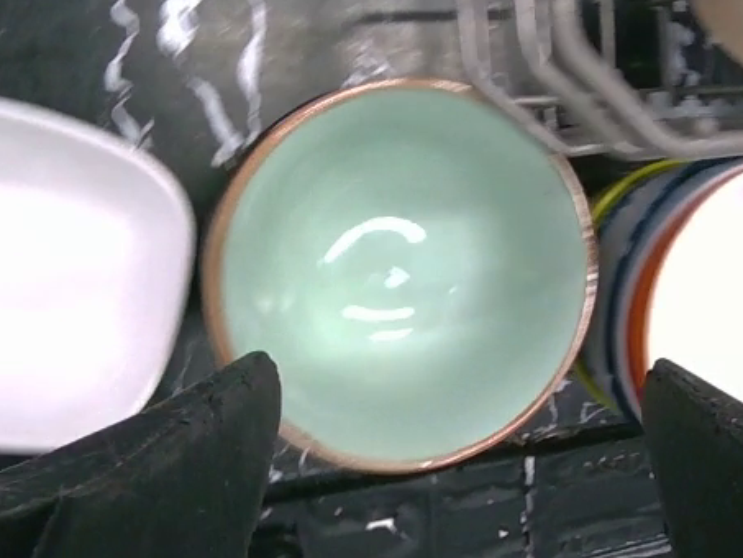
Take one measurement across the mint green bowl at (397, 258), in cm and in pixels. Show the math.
Actual size ≈ 12.0 cm
Opposite edges: (244, 164), (550, 393)
Apparent size = √((550 − 244)² + (393 − 164)²) = 382 px
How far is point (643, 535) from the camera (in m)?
0.384
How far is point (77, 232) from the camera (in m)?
0.253
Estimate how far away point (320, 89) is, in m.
0.282
